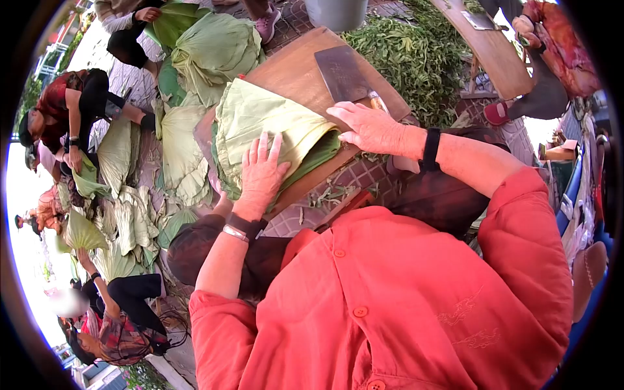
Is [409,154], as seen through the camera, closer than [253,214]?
Yes

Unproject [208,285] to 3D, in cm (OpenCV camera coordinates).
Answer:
(-18.0, 16.7, 28.0)

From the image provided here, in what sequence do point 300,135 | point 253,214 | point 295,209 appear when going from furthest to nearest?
point 295,209 > point 300,135 > point 253,214

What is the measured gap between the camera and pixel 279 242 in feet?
1.384

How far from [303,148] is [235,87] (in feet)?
0.780

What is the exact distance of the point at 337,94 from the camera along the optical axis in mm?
404

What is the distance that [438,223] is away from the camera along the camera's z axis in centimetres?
32.5

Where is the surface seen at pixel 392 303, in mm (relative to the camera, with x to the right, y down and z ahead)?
(88, 128, 182)

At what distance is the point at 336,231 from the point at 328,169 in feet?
0.514

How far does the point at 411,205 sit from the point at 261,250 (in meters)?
0.327

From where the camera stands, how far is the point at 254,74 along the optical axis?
431 mm

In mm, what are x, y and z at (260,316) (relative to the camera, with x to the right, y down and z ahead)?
(-74, 179, 231)

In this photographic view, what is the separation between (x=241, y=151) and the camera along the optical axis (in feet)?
1.434

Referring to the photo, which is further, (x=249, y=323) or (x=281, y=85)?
(x=281, y=85)

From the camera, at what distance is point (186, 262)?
1.016ft

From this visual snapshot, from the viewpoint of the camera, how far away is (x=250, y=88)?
1.350 ft

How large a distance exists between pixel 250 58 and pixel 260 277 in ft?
2.695

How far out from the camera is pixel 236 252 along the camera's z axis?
1.051 feet

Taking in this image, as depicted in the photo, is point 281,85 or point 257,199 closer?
point 257,199

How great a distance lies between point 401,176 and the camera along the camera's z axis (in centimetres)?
66.2

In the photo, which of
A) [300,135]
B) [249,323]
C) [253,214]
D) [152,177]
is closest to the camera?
[249,323]

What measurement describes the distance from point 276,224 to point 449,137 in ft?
2.114

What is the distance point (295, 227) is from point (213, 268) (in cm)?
45.3
